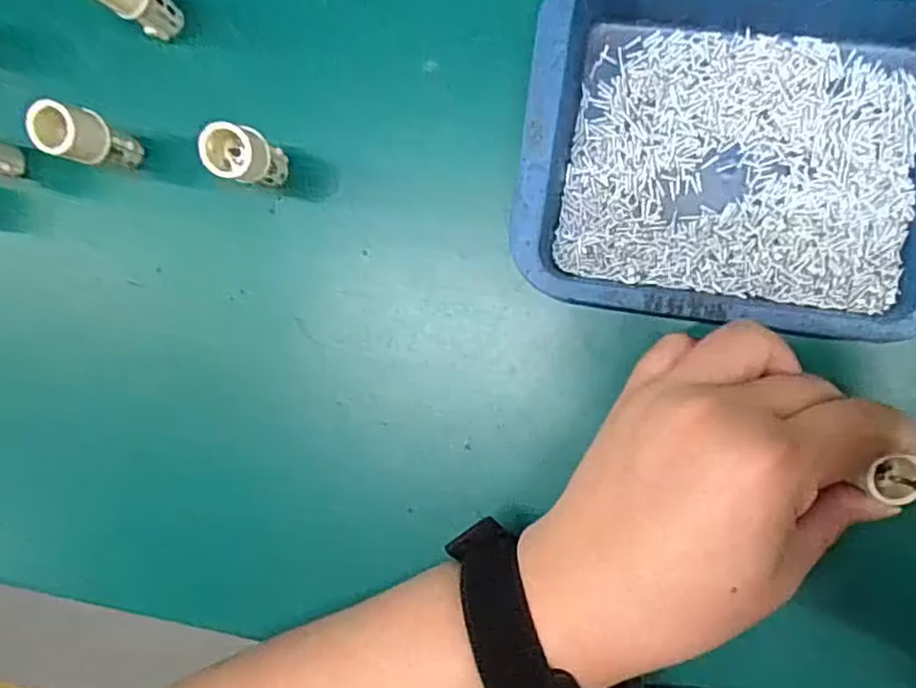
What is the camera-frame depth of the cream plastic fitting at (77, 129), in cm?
25.7
